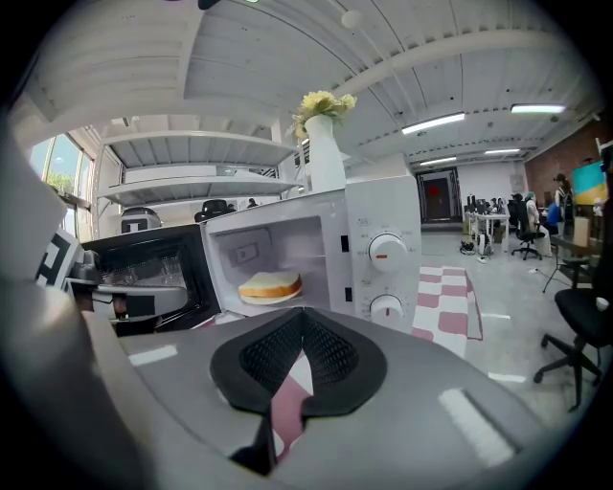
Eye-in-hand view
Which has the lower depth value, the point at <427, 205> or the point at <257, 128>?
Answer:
The point at <257, 128>.
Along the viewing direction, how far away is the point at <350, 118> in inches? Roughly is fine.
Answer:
87 inches.
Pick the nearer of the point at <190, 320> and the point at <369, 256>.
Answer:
The point at <369, 256>.
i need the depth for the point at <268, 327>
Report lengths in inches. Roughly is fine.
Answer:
3 inches.
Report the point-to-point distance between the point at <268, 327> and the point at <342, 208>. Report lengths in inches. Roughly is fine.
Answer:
6 inches.
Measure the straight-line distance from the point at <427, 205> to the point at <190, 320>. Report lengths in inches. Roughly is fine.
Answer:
255 inches.
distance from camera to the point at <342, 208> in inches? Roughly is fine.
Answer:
7 inches.
